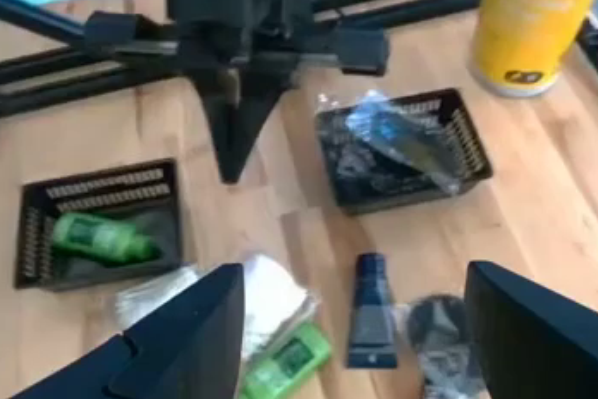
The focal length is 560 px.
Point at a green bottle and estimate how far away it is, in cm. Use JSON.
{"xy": [284, 368], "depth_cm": 47.6}
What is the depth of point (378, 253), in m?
0.55
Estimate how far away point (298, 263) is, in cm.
55.0
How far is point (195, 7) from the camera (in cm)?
28.5
